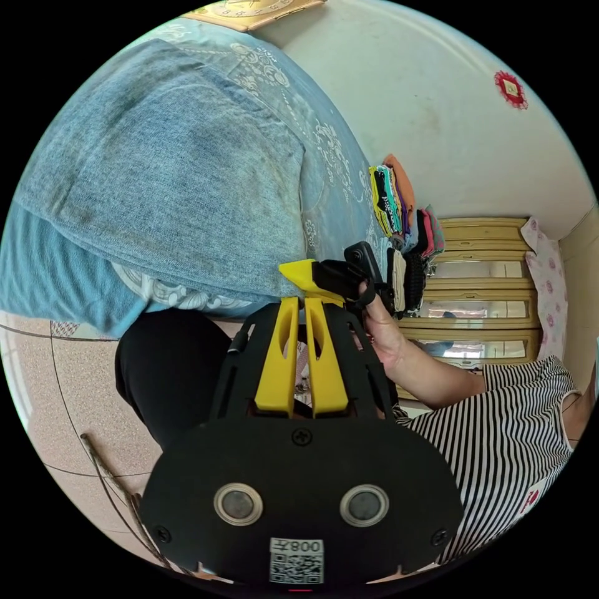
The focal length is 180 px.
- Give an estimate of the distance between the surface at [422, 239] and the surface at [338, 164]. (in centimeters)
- 118.6 centimeters
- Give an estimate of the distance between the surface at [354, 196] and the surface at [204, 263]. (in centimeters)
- 77.3 centimeters
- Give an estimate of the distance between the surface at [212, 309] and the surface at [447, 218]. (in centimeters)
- 248.3 centimeters
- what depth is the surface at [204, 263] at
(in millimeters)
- 169 millimeters
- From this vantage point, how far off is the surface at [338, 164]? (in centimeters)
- 57.5 centimeters
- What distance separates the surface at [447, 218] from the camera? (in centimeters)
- 151.3 centimeters
